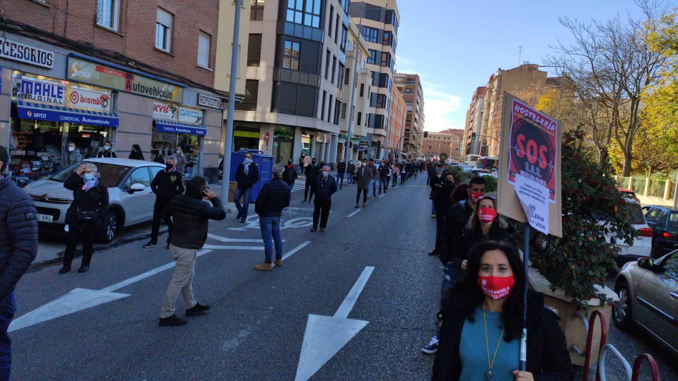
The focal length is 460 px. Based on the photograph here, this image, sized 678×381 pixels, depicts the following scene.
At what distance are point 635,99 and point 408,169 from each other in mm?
20710

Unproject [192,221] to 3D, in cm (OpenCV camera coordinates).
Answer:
(-167, 35, 527)

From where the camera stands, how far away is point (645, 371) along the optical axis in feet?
16.2

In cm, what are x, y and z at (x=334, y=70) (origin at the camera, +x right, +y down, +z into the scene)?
(-36, -1021, 3922)

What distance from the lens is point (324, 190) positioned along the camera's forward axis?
11.4 meters

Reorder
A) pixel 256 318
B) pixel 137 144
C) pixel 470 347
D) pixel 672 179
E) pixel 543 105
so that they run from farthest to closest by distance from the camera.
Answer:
pixel 543 105, pixel 672 179, pixel 137 144, pixel 256 318, pixel 470 347

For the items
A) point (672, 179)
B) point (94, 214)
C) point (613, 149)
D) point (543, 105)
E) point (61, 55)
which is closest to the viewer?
point (94, 214)

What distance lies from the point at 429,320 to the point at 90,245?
5.09m

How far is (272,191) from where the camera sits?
7.79m

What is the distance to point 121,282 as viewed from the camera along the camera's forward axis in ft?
21.4

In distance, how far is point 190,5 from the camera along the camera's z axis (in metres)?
18.6

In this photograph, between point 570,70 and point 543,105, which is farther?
point 543,105

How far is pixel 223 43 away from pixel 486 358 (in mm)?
21576

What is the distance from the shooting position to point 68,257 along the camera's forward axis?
681cm

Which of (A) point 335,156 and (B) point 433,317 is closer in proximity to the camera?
(B) point 433,317

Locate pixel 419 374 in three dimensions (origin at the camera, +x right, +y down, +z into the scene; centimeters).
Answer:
(74, 170, 428)

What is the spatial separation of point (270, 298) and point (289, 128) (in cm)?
3023

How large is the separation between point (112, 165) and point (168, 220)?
14.9 feet

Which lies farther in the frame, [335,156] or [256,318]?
[335,156]

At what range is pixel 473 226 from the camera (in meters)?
4.12

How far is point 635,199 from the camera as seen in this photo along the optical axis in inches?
425

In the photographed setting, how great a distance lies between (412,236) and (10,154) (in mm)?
10413

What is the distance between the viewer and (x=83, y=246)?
6949mm
